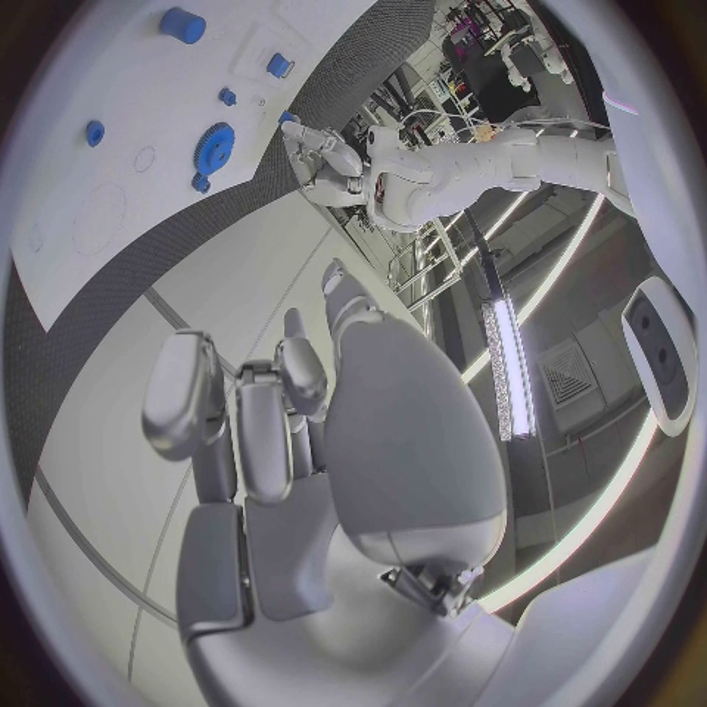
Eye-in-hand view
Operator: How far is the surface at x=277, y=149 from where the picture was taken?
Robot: 31.8 cm
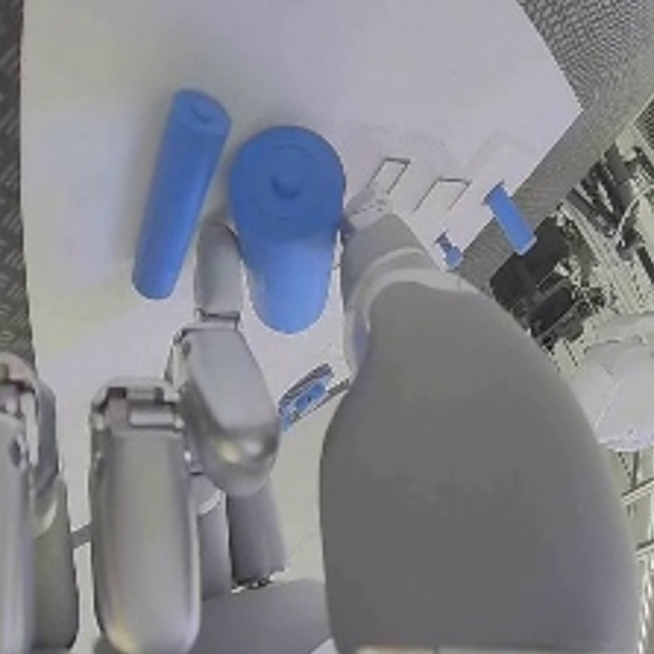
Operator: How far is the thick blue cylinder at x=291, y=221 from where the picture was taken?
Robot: 11.2 cm
